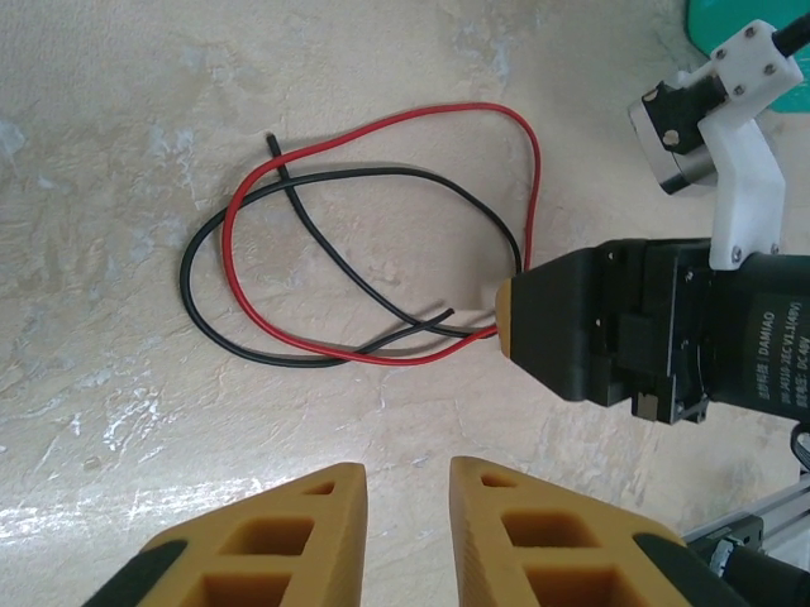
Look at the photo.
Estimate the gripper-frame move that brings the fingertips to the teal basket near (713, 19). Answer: 8.8 in right, then 3.9 in up, then 13.3 in forward
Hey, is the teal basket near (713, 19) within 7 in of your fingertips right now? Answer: nope
